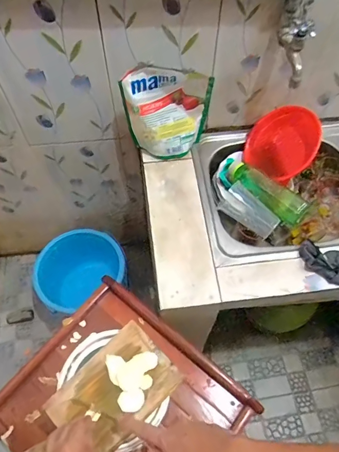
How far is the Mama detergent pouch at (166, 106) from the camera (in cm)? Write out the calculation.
Endpoints: (118, 85), (213, 85)
Physical span ≈ 22.9 cm
Span in pixels = 213 - 118 = 95 px
Focal length ≈ 360 px
Depth = focal length · physical span / span in pixels = 360 · 22.9 / 95 = 86.8 cm
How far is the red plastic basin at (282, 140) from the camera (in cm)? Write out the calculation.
Endpoints: (305, 107), (265, 174)
Physical span ≈ 21.0 cm
Span in pixels = √((305 - 265)² + (174 - 107)²) = 78 px
Depth = focal length · physical span / span in pixels = 360 · 21.0 / 78 = 96.9 cm
